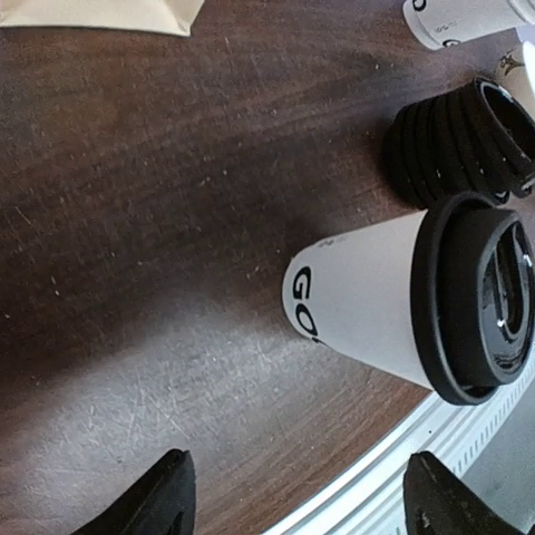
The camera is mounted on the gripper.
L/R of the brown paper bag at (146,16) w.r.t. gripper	Left.
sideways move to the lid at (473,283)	Right: 5.6 centimetres.
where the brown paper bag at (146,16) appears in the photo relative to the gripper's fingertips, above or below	Above.
